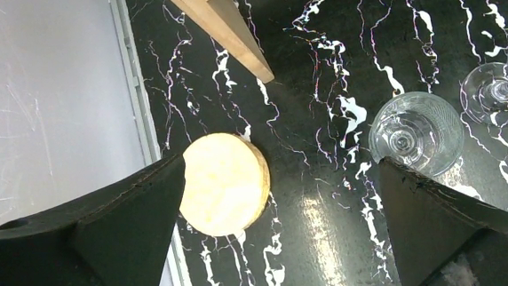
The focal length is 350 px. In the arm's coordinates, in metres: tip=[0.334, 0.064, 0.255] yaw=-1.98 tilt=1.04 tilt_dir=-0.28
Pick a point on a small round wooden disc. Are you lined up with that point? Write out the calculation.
Small round wooden disc: at (227, 179)
Where the gripper would land if lowered straight down: (325, 173)
Gap right in the image ≈ -0.099 m
Gap up in the image ≈ -0.009 m
Image right, in the arm's axes = (cos(yaw), sin(yaw)) = (cos(-1.98), sin(-1.98)) = (-0.398, -0.917)
Image up, in the arm's axes = (-sin(yaw), cos(yaw)) = (0.917, -0.398)
Move = gap right × image right + gap up × image up = -0.099 × (-0.398, -0.917) + (-0.009) × (0.917, -0.398) = (0.031, 0.094) m
Goal = tip + move = (0.334, 0.064) + (0.031, 0.094) = (0.365, 0.158) m
Distance to move = √(0.031² + 0.094²) = 0.099 m
Lined up (within 0.02 m)? 0.099 ≥ 0.02, so no
